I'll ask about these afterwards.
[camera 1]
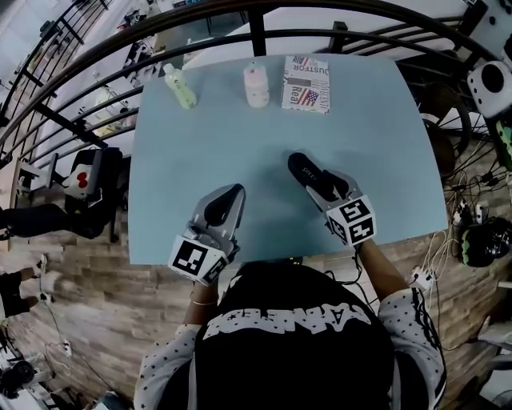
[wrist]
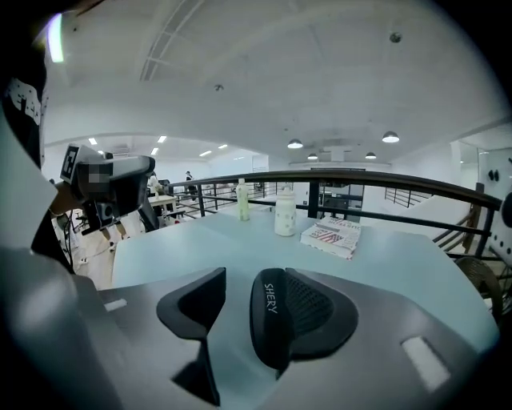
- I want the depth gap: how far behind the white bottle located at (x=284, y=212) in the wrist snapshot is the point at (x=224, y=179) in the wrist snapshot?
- 73.8 cm
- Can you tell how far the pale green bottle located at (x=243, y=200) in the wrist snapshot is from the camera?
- 62.5 cm
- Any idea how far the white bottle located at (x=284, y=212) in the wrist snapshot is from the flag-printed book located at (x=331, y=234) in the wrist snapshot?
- 17.7 cm
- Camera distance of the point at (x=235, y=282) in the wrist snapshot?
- 24.1 cm
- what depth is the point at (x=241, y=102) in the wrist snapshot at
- 283.0 cm
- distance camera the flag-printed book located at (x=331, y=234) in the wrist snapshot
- 35.5 cm
